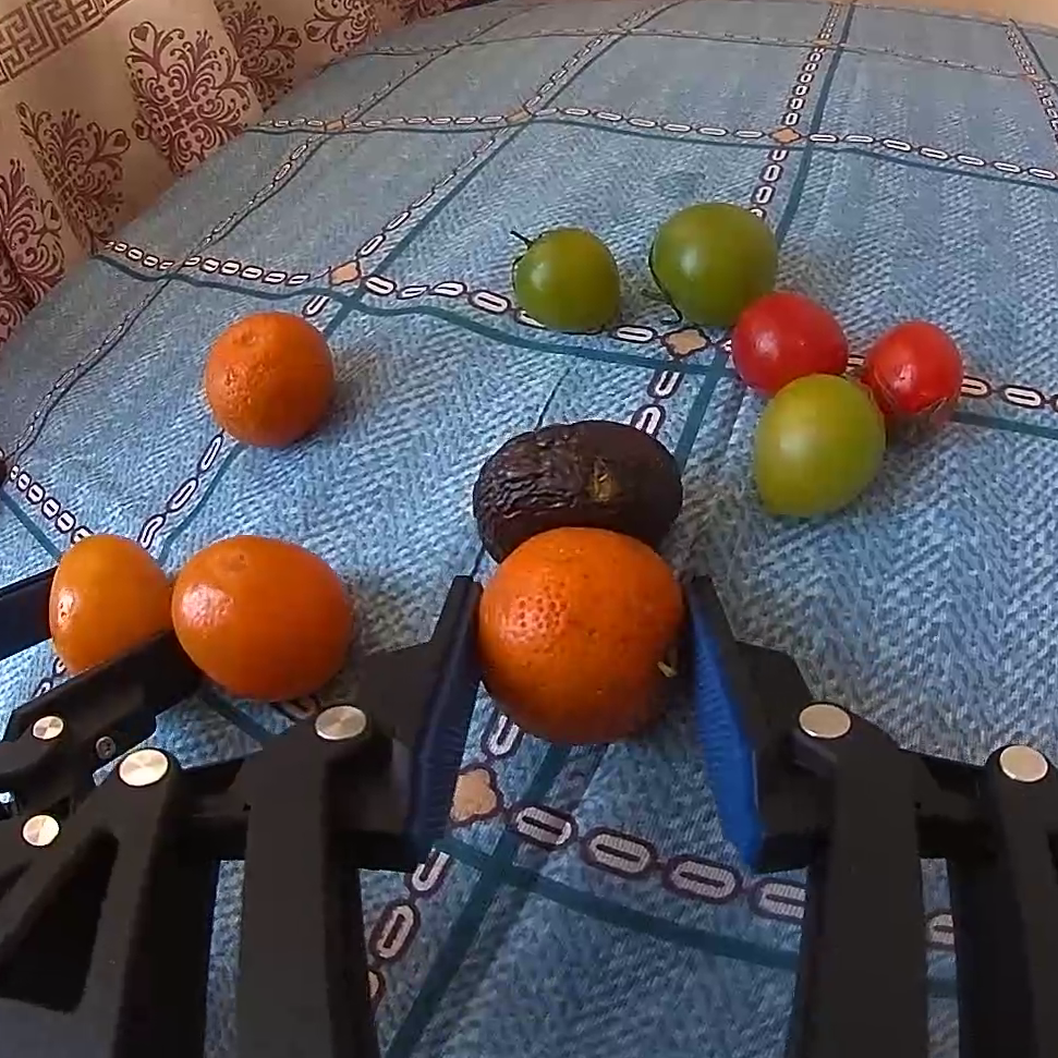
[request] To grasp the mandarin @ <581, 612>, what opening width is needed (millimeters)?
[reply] 32 mm
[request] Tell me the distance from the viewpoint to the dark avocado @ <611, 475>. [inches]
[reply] 4.7 in
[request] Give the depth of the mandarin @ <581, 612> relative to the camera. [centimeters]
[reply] 10.1 cm
